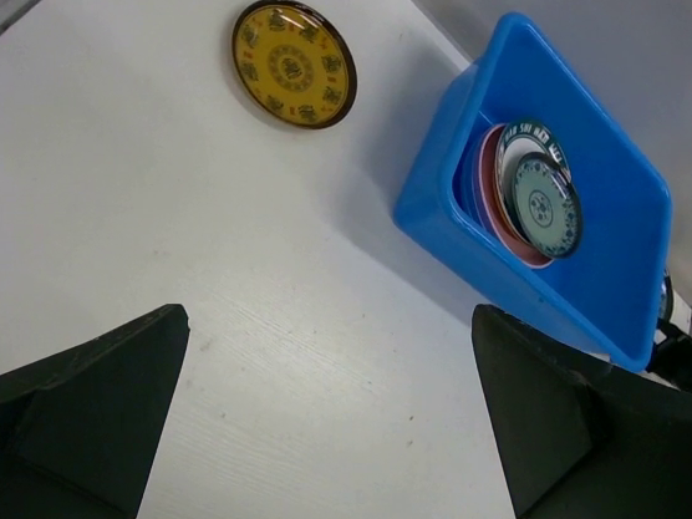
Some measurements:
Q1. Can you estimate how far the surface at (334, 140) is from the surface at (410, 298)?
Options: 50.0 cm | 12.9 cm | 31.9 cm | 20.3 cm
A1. 20.3 cm

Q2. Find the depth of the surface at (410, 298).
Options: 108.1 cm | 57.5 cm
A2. 57.5 cm

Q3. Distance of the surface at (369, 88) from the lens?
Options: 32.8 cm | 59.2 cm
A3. 59.2 cm

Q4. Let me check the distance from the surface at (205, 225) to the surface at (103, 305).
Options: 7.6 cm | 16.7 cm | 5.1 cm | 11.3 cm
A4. 11.3 cm

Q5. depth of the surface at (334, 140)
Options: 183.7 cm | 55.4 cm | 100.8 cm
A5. 55.4 cm

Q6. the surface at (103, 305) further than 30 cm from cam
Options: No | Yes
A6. Yes

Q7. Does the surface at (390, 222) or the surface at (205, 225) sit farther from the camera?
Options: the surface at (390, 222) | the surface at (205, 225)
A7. the surface at (390, 222)

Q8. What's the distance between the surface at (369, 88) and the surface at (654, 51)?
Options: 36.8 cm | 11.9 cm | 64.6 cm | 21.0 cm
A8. 36.8 cm

